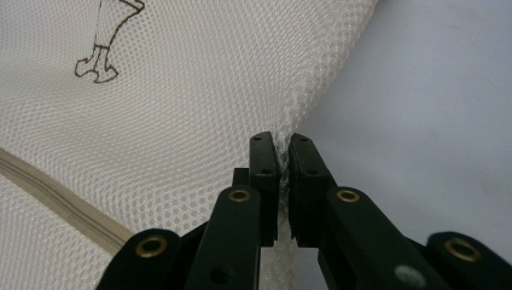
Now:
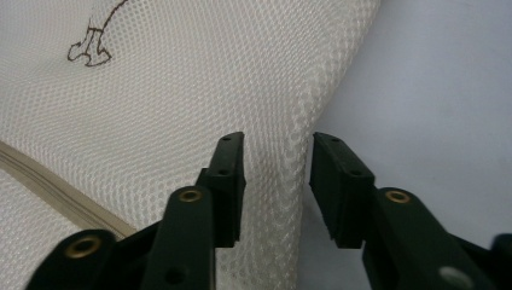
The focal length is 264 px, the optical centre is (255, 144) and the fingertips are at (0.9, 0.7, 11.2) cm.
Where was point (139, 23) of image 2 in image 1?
[143, 39]
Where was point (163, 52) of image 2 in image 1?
[166, 66]
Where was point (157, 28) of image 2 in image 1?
[160, 42]
